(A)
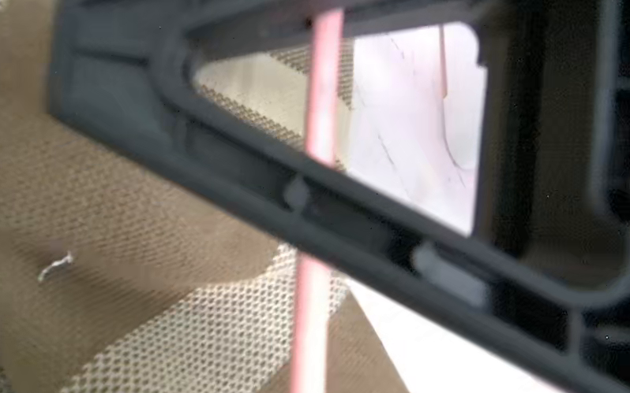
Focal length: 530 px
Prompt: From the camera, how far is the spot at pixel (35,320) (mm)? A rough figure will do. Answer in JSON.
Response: {"estimate_mm": 124}

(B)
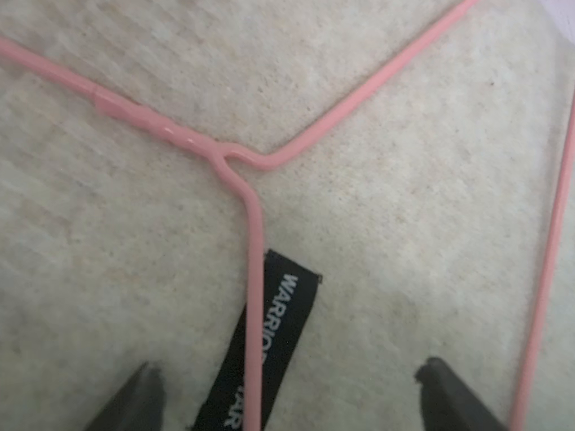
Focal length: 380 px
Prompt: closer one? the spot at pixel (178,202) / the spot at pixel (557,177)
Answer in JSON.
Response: {"estimate": "spot at pixel (178,202)"}

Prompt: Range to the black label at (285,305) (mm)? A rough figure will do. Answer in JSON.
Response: {"estimate_mm": 110}

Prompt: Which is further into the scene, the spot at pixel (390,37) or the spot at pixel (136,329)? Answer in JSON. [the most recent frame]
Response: {"estimate": "spot at pixel (390,37)"}

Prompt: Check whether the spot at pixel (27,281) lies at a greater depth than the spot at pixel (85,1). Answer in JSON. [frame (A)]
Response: {"estimate": true}

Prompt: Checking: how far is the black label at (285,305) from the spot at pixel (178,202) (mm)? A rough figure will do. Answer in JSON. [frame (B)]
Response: {"estimate_mm": 40}

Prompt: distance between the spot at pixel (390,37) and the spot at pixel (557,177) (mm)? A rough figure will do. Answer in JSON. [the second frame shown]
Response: {"estimate_mm": 99}

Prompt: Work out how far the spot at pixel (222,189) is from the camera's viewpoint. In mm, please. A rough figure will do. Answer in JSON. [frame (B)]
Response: {"estimate_mm": 107}

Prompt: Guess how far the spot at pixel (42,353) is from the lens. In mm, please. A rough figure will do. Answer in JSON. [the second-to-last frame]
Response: {"estimate_mm": 122}

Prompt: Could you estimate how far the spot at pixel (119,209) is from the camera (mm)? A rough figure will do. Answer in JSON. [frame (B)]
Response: {"estimate_mm": 95}

